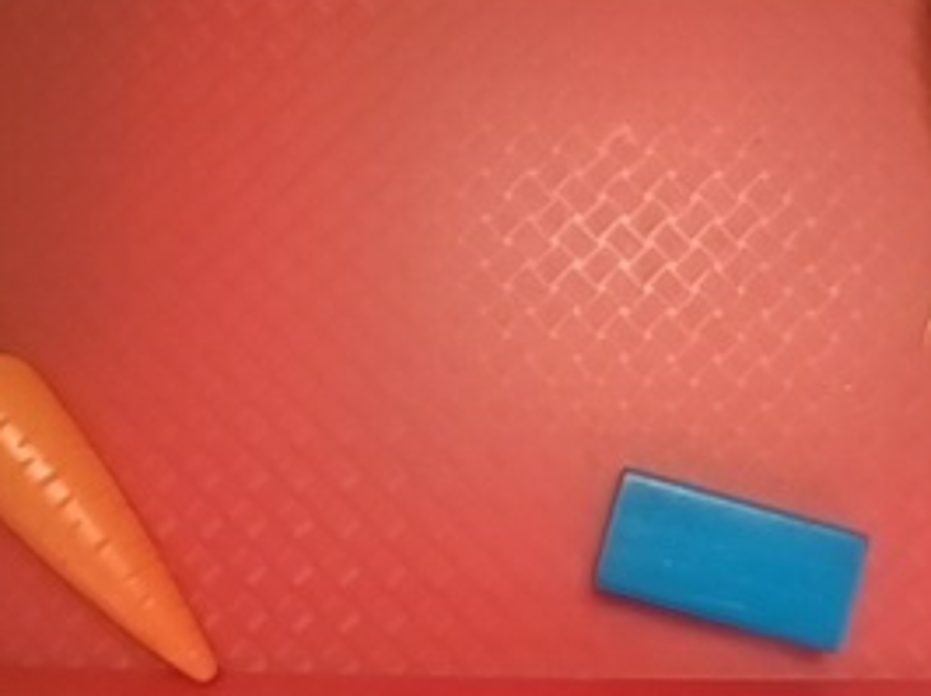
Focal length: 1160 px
Query: In a photo editor, should I drag the block @ (726,561) right or left to bring it horizontally closer to the carrot?
[a] left [b] right
Result: [a]
Query: If the block @ (726,561) were slid straight toward the carrot, would it move right or left across the image?
[a] left [b] right
Result: [a]
